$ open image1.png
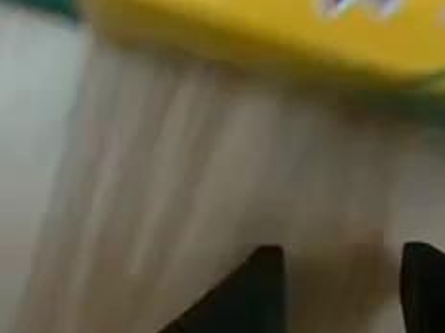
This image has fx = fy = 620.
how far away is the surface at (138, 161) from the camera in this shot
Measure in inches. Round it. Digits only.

4

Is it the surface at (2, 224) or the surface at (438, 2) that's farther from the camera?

surface at (2, 224)

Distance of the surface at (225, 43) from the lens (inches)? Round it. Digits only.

4

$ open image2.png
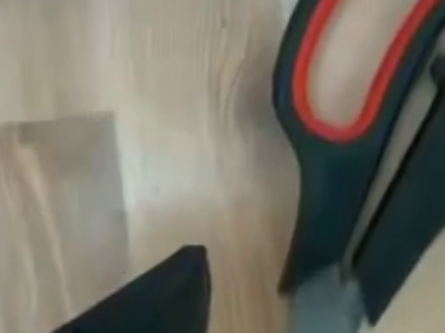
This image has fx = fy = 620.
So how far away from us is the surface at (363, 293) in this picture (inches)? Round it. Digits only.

6

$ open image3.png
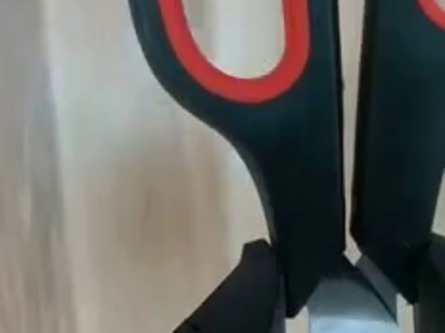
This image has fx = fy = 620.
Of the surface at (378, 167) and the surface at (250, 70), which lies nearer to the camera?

surface at (378, 167)

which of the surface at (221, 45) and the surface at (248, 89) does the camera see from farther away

surface at (221, 45)

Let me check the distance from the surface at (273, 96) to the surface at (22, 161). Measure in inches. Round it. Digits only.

4

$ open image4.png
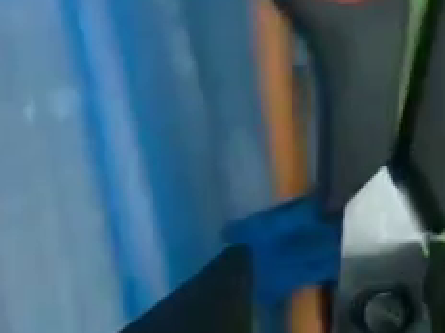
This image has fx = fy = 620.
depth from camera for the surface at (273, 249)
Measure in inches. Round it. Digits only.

5

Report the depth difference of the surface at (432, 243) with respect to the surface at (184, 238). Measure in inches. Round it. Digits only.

-2

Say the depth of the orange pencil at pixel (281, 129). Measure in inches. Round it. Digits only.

5

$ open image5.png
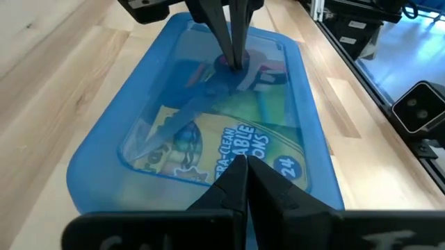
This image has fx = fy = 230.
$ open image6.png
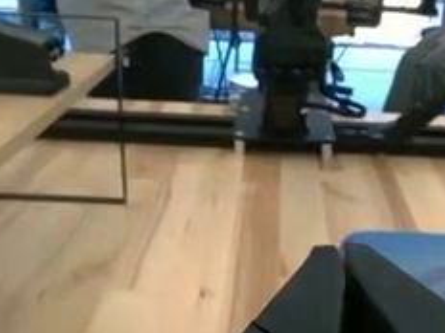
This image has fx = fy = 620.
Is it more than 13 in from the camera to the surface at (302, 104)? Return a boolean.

true

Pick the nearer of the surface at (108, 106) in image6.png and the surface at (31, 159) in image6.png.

surface at (31, 159) in image6.png

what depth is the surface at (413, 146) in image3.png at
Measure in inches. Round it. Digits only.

3

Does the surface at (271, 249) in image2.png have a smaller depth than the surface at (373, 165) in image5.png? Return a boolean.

true

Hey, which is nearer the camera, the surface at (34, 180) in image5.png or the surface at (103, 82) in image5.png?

surface at (34, 180) in image5.png

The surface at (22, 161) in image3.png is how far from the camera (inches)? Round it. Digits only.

7

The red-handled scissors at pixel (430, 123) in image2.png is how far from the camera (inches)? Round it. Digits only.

6

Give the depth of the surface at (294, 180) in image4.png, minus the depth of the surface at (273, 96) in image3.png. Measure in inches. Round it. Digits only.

2

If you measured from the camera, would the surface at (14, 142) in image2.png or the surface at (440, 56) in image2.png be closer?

surface at (440, 56) in image2.png

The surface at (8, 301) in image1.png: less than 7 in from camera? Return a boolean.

true

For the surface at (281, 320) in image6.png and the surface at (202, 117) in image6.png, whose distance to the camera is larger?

surface at (202, 117) in image6.png

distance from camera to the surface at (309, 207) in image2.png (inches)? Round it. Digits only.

6

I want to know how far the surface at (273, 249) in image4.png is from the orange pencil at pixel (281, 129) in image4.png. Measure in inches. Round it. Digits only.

1

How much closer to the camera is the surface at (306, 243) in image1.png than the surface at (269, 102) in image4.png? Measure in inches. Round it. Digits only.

1

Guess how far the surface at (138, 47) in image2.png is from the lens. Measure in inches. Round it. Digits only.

6

